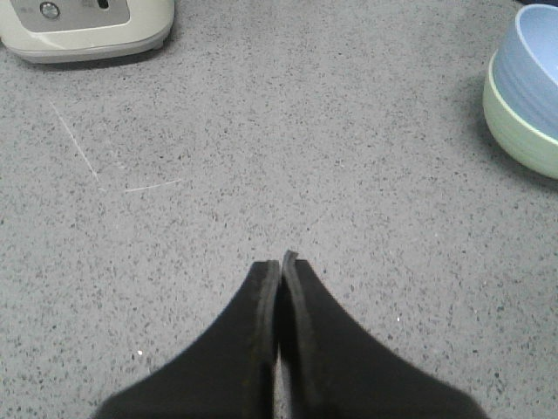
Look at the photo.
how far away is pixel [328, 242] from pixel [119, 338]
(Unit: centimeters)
14 centimeters.

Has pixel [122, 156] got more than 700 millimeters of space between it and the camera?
No.

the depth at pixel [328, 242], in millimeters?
290 millimeters.

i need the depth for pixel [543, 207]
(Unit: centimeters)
31 centimeters.

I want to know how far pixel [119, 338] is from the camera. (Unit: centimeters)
25 centimeters.

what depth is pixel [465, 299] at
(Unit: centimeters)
27 centimeters.

